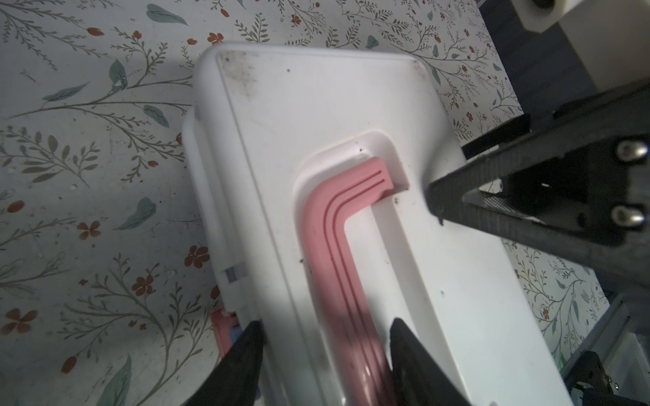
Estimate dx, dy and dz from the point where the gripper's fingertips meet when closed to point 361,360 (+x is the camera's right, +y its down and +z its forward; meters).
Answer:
(0.014, 0.003, -0.011)

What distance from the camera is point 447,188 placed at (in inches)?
4.24

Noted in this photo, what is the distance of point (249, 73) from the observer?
90 millimetres

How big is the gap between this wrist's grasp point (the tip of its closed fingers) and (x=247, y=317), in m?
0.04

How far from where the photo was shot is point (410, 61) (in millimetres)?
141

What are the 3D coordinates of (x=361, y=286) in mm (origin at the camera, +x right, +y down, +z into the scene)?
(14, 31, 91)

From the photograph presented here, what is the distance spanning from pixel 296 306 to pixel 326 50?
0.11 meters

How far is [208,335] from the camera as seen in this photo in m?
0.17

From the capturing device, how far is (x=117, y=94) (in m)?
0.18

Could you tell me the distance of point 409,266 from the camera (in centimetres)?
10.4

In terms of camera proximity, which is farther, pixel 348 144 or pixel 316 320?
pixel 348 144

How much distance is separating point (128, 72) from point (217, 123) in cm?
18.1

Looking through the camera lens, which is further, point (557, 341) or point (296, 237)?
point (557, 341)

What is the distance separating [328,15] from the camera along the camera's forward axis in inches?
12.29

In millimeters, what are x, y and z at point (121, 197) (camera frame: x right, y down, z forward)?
(-149, -3, 166)

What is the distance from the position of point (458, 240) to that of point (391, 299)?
1.87 inches

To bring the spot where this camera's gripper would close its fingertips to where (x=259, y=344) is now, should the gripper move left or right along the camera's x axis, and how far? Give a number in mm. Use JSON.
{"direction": "left", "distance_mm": 24}

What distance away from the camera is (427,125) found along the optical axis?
0.13m

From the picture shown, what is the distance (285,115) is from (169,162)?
144 millimetres

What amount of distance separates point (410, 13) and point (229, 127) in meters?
0.47

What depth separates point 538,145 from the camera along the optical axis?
0.289 ft

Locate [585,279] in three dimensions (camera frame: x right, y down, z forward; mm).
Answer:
(480, 132, 421)

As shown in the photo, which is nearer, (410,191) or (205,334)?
(410,191)

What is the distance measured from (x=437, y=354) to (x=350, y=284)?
2.05 inches

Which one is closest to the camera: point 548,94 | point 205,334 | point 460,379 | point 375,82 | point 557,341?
point 460,379

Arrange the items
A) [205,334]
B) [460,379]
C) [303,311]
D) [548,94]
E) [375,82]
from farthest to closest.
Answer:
[548,94] > [205,334] > [375,82] > [460,379] > [303,311]

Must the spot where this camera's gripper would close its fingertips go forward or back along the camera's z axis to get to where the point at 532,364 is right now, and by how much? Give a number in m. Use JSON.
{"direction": "forward", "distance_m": 0.023}
